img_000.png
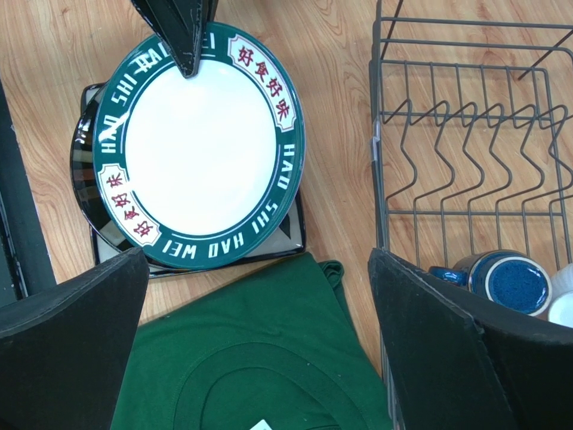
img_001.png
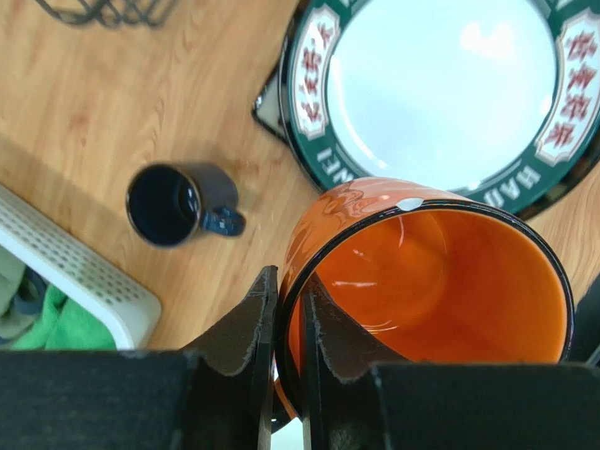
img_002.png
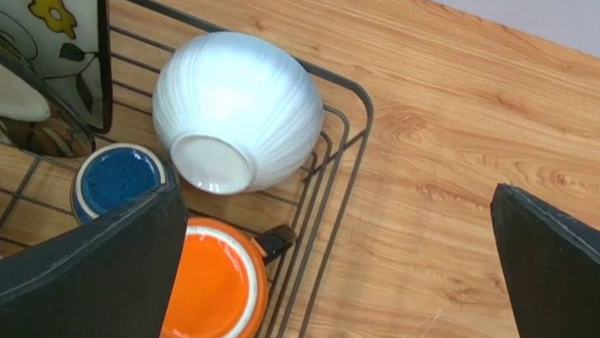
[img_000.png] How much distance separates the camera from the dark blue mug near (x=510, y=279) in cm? 33 centimeters
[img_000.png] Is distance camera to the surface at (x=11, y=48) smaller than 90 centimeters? yes
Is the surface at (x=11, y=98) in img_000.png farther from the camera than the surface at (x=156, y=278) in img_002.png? yes
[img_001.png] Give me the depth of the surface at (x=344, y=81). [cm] 30 centimeters
